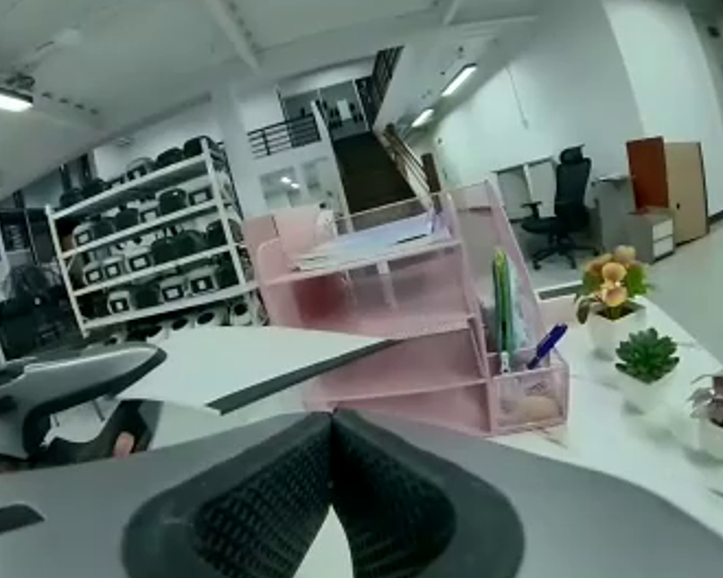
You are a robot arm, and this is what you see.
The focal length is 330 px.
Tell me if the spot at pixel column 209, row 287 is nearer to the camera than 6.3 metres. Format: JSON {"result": true}
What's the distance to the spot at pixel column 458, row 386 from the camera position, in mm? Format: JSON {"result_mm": 374}
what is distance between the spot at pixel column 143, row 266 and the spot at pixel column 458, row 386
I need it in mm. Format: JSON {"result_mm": 3477}
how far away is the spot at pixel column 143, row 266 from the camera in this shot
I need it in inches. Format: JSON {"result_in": 116.1}
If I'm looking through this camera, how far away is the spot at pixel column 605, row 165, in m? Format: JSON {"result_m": 2.784}
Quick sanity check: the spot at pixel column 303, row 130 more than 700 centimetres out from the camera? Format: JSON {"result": false}
